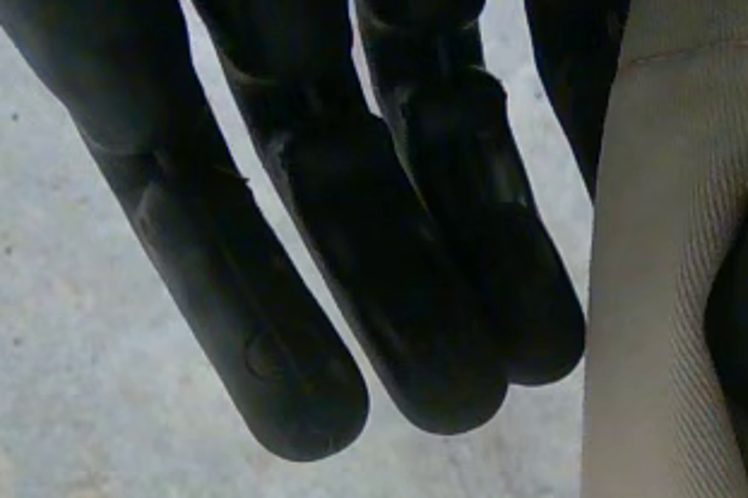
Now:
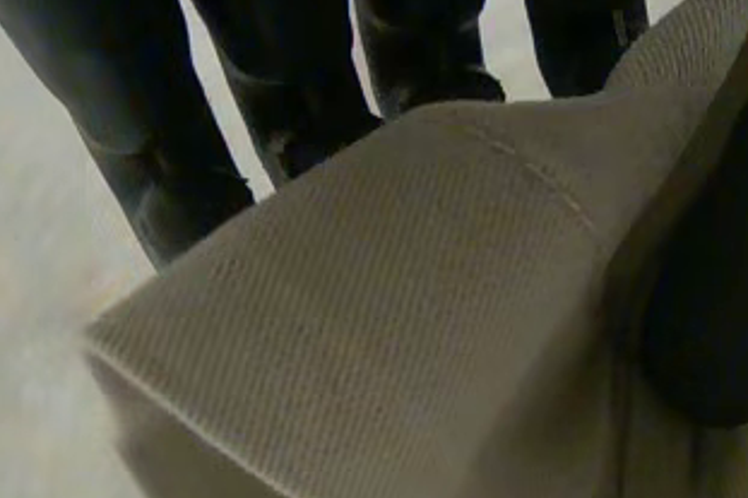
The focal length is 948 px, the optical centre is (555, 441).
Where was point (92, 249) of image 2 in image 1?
[98, 445]
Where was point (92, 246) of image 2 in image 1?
[98, 442]
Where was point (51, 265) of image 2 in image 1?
[54, 463]
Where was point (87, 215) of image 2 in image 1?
[95, 410]
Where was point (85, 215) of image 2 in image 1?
[93, 410]
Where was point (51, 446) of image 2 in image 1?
out of view
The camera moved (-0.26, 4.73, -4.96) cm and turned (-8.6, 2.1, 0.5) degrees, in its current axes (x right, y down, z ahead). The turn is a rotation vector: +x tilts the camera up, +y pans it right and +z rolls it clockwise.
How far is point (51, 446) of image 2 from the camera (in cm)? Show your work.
Same point in image 1: out of view, so can't triangulate
Depth: about 64.6 cm
